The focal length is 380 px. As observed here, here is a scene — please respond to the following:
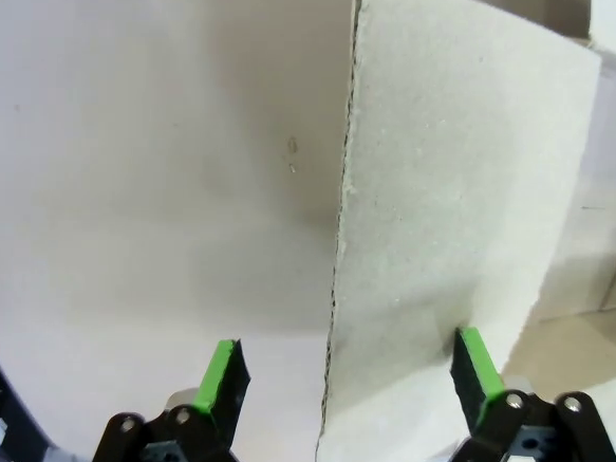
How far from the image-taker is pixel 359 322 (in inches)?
4.77

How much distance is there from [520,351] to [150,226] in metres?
0.318

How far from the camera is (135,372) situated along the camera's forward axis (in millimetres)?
316

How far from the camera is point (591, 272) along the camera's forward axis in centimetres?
30.5

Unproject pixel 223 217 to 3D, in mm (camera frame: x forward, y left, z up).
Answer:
(248, 56, 9)

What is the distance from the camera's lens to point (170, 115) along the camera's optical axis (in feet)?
0.702

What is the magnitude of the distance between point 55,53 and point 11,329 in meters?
0.263

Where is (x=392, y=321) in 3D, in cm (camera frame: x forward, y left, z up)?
(12.4, -2.8, -3.1)

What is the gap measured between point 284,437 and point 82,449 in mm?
284

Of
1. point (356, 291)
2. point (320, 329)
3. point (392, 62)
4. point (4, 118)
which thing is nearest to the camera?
point (392, 62)

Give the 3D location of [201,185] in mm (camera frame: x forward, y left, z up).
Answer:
(237, 68, 29)

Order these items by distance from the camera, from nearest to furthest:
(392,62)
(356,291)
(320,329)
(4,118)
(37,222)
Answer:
(392,62) → (356,291) → (4,118) → (37,222) → (320,329)

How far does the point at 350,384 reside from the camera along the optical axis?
0.135m

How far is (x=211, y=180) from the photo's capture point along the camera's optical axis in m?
0.236

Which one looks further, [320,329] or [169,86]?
[320,329]

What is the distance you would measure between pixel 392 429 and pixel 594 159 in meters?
0.261

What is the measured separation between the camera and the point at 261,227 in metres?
0.255

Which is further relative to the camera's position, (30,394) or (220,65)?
(30,394)

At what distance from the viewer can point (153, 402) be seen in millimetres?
339

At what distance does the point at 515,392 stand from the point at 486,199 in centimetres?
6.1

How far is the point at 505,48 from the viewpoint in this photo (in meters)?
0.090

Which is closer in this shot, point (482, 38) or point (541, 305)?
point (482, 38)

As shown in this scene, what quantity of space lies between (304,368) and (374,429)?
175 mm
